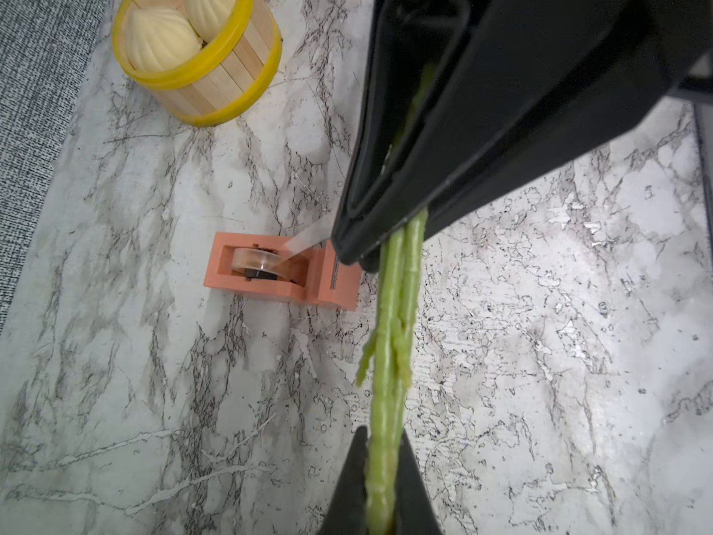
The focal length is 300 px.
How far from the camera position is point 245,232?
0.306 metres

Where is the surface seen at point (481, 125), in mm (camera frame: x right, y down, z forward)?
(25, -26, 59)

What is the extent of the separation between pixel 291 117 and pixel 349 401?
27.1cm

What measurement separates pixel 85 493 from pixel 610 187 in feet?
1.703

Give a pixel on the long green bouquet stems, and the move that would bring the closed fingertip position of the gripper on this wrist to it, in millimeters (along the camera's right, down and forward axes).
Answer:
(394,301), offset (4, -44, -18)

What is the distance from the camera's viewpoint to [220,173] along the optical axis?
0.331 metres

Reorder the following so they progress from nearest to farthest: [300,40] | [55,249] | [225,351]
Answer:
[225,351] → [300,40] → [55,249]

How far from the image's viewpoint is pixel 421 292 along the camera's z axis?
24.6cm

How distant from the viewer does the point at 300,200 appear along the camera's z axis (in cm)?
29.7

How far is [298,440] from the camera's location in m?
0.246

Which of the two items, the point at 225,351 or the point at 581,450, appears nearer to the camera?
the point at 581,450

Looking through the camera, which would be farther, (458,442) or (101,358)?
(101,358)

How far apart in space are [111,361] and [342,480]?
341mm

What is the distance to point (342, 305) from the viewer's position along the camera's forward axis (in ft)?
0.755

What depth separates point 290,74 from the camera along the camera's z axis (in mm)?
338

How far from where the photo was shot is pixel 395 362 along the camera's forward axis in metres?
0.075

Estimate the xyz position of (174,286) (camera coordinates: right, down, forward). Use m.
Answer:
(-0.183, 0.018, 0.313)

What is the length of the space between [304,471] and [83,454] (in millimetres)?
225

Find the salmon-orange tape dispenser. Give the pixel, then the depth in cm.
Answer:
(279, 290), 22.3 cm
